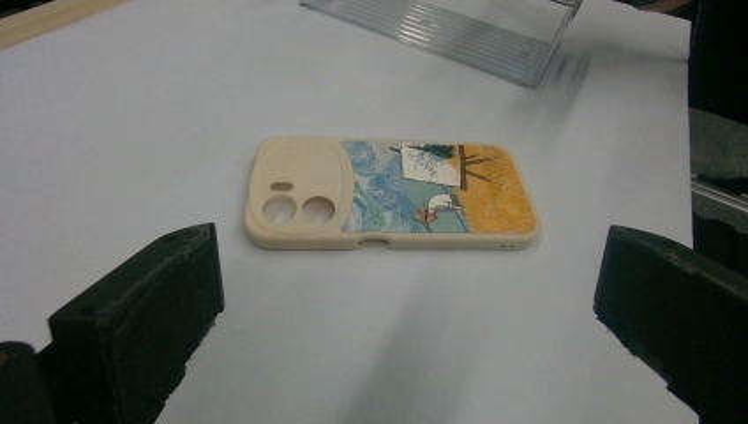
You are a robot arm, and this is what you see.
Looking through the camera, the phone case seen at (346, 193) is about 229 millimetres away.
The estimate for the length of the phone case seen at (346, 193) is 167 millimetres.
